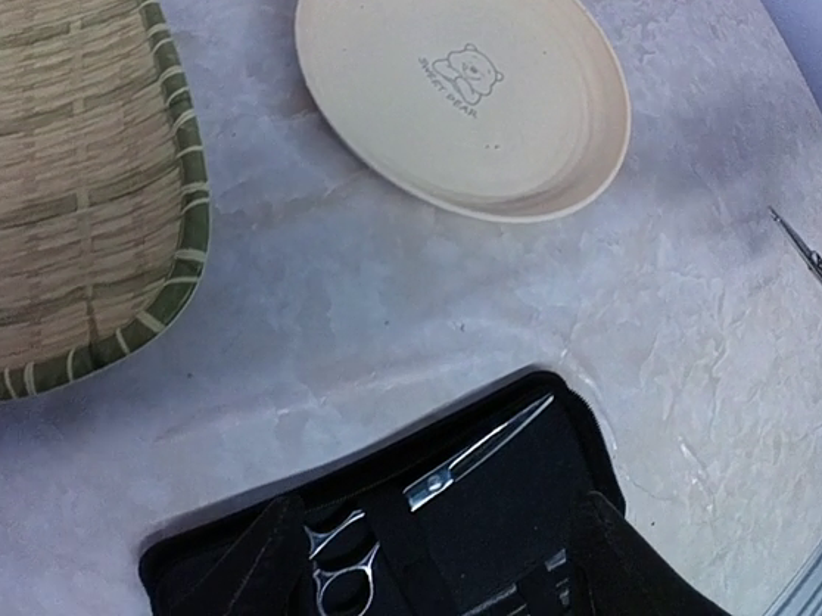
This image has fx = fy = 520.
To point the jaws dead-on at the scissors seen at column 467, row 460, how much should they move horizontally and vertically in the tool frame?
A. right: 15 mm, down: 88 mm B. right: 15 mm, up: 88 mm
A
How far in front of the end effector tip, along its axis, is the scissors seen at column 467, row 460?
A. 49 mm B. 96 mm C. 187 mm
B
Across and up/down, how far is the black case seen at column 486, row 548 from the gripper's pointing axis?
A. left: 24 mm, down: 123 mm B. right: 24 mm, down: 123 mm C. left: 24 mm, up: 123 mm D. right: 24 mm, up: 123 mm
B
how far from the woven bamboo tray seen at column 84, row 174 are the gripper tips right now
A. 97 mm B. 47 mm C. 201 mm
C
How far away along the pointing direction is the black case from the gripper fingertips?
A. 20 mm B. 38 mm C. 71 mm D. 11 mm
C
